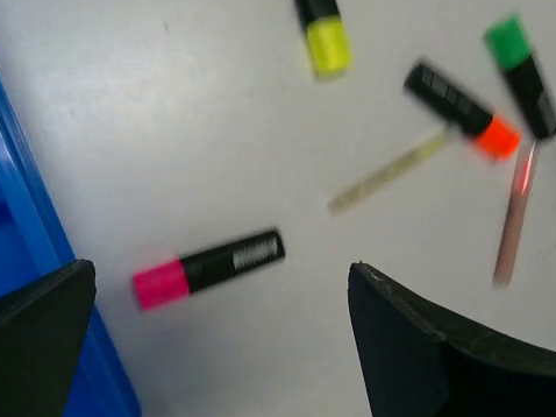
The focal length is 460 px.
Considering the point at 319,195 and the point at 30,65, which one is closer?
the point at 30,65

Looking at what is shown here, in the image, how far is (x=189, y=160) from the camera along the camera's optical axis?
307mm

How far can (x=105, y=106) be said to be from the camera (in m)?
0.29

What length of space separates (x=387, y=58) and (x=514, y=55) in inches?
4.14

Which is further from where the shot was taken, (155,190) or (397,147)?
(397,147)

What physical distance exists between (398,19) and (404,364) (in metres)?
0.32

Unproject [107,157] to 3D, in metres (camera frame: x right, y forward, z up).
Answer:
(-0.111, 0.288, 0.033)

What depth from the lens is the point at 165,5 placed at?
0.30 metres

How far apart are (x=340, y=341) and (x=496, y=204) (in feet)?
0.57

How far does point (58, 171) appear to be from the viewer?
10.97 inches

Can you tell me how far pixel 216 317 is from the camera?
31.8 cm

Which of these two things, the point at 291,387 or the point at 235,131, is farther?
the point at 291,387

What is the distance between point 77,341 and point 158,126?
0.20m

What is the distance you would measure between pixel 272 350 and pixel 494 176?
231 mm

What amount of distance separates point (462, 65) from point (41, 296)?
36.4 cm

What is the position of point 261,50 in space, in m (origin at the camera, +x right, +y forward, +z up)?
(-0.012, 0.320, 0.109)

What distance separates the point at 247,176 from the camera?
321 mm

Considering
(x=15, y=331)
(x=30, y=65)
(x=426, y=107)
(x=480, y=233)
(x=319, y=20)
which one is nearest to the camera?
(x=15, y=331)

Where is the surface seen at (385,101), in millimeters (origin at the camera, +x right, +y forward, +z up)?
(80, 355, 80)

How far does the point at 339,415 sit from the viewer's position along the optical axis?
356 millimetres

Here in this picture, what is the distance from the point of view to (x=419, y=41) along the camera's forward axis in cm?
36.2

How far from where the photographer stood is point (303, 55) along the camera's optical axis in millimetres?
331

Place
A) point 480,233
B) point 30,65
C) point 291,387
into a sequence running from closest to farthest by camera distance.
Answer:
point 30,65
point 291,387
point 480,233
